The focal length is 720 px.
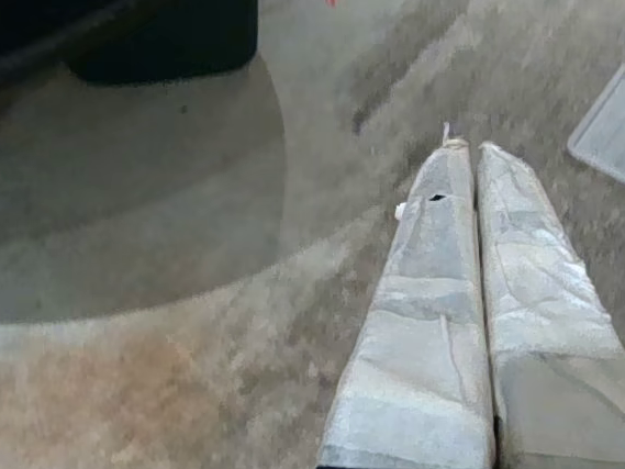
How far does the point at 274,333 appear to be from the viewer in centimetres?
77.8

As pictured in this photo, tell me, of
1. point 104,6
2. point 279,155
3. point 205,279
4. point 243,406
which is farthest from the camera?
point 279,155

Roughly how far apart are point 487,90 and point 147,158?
1.478 feet

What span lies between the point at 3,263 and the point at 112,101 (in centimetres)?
25.3

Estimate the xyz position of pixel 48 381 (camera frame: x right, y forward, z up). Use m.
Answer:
(-0.268, 0.777, -0.151)

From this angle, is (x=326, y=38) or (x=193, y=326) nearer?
(x=193, y=326)

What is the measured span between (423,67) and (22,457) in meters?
0.66

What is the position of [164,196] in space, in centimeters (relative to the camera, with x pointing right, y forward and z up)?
(-17.6, 88.6, 4.7)

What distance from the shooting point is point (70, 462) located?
73.0 centimetres

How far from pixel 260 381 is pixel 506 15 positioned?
630 millimetres

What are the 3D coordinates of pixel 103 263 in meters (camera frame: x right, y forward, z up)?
(-0.233, 0.844, -0.032)

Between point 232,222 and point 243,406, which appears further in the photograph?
point 232,222

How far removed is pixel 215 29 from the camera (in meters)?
0.91

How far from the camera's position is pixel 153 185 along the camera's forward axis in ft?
2.94

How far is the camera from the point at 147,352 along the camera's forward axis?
30.79 inches

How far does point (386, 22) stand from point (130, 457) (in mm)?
661

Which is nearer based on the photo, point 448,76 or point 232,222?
point 232,222

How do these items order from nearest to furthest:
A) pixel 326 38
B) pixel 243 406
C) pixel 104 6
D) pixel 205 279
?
pixel 104 6 → pixel 243 406 → pixel 205 279 → pixel 326 38

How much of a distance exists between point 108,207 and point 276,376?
11.93 inches

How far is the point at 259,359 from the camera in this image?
76.5 centimetres

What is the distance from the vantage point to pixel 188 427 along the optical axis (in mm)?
734

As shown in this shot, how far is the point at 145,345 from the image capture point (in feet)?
2.58

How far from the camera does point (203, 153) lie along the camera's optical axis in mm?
915
